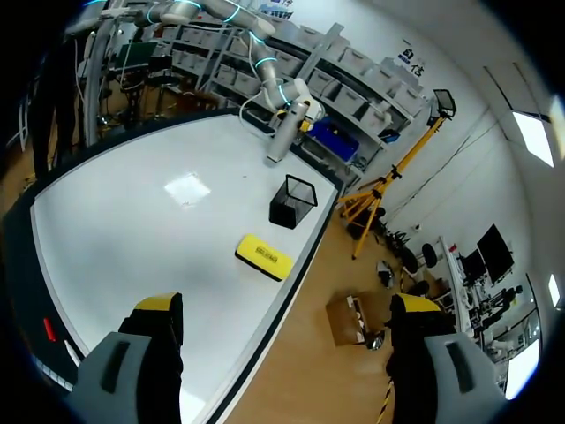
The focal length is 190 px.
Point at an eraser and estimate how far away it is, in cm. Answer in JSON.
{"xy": [264, 256], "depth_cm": 34.9}
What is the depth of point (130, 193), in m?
0.293
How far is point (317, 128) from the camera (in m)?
1.756
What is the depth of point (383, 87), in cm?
132.0
